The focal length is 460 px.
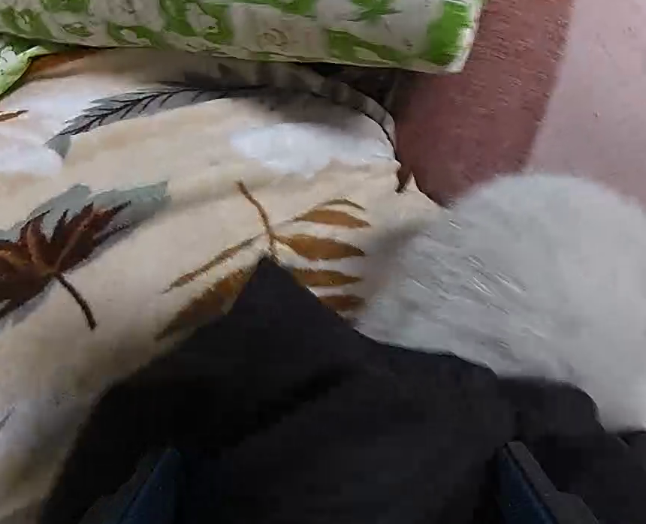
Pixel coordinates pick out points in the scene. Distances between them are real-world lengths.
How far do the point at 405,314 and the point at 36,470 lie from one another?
15.1cm

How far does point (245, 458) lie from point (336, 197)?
0.608 feet

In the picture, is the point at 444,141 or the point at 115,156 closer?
the point at 115,156

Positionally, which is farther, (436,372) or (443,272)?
(443,272)

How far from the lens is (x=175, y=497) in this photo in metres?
0.097

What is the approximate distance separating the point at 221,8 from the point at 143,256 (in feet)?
0.437

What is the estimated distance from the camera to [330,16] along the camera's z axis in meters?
0.199

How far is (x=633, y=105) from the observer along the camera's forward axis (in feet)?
0.855

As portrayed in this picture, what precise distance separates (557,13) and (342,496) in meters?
0.328

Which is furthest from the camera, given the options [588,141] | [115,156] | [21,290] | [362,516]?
[588,141]

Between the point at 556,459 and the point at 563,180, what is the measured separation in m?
0.110

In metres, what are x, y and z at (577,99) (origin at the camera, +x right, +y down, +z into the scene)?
(0.171, -0.117, 0.269)

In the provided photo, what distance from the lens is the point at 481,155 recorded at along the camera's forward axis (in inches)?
12.11

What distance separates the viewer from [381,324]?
6.45 inches

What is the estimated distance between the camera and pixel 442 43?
7.65 inches

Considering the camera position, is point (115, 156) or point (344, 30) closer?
point (344, 30)

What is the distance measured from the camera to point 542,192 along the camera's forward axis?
0.158m

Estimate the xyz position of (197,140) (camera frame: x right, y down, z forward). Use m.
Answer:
(-0.074, -0.073, 0.262)

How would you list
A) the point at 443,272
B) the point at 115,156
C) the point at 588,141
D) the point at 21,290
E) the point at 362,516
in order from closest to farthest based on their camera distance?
the point at 362,516 → the point at 443,272 → the point at 21,290 → the point at 115,156 → the point at 588,141

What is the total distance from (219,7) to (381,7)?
83 mm

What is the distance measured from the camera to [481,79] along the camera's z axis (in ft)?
0.939

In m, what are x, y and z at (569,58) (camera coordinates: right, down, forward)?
(0.165, -0.145, 0.264)

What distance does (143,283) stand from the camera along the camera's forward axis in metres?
0.202
